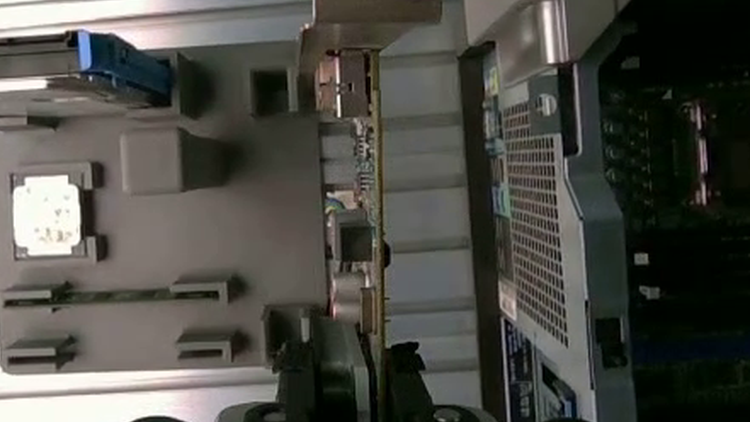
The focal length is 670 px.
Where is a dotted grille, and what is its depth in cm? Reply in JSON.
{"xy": [529, 153], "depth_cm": 32.3}
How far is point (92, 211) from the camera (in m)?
0.437
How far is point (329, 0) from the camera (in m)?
0.130
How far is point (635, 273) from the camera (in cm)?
39.9
